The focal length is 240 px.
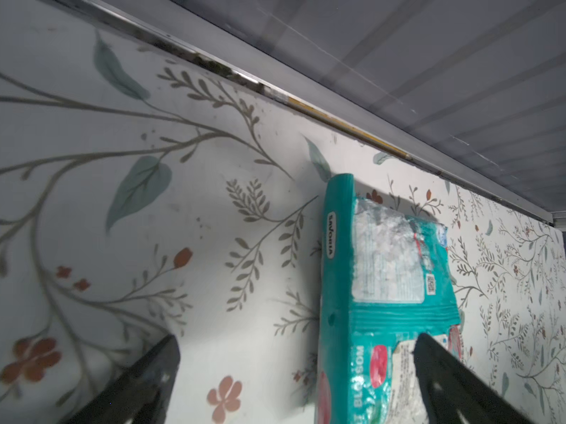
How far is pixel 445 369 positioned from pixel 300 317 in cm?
7.4

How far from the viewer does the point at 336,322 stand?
116 millimetres

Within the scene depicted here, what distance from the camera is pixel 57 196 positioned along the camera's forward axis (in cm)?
8.9

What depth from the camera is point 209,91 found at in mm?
122

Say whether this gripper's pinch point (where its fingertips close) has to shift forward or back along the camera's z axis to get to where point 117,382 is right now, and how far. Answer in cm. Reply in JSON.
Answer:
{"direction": "back", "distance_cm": 2.2}

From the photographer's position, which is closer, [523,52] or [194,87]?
[194,87]

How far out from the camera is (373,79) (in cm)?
18.7

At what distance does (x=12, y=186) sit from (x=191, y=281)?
0.07 m

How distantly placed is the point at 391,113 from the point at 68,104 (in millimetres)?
234

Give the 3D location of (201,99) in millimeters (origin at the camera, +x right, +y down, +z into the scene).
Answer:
(-40, -52, 120)

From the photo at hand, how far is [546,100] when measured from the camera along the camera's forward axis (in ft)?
0.62

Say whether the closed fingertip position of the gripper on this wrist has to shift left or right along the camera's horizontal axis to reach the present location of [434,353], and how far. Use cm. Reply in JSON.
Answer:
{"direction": "right", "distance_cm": 4.7}

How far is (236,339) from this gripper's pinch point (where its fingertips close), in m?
0.03

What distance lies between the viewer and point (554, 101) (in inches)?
7.41

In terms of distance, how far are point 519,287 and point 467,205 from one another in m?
0.17

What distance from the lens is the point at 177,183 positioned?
0.11m

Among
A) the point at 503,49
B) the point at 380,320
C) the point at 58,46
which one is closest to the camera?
the point at 58,46

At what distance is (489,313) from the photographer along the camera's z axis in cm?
25.5

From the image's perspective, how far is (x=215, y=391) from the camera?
107 millimetres

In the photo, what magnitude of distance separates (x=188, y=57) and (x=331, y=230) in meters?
0.12

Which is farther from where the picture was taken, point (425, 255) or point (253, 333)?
point (425, 255)

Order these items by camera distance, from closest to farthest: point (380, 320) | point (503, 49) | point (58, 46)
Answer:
point (58, 46), point (380, 320), point (503, 49)

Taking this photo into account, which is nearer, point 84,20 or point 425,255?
point 84,20

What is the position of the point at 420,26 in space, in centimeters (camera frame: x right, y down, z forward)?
(8.5, -10.7, 14.2)

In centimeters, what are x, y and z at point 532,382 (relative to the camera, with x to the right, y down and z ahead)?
(33.2, 21.2, 29.7)

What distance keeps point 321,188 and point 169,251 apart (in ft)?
0.30

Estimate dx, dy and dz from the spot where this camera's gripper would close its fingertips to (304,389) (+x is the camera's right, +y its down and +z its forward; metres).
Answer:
(0.007, 0.040, 0.036)
